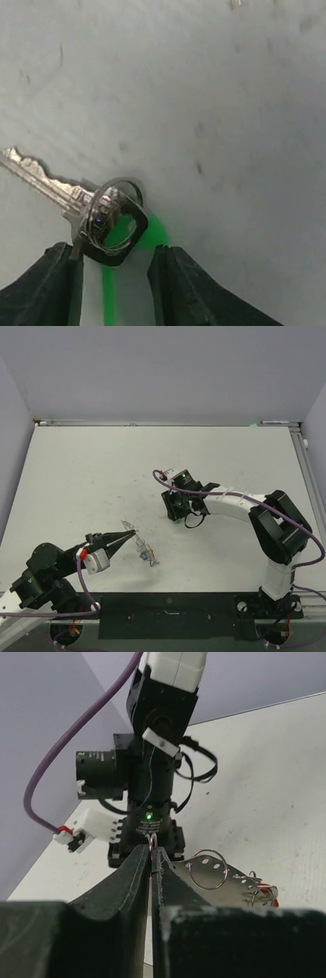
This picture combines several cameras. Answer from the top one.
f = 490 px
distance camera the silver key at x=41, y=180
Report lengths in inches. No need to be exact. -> Maybe 6 inches.
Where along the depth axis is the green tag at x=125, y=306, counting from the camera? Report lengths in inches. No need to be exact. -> That's 6 inches.
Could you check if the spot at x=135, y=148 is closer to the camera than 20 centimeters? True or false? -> True.
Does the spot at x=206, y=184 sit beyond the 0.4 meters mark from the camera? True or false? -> False.
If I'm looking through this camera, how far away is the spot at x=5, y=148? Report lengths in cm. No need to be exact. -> Close to 15 centimeters.
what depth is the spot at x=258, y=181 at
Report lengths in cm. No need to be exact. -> 15 centimeters or so.
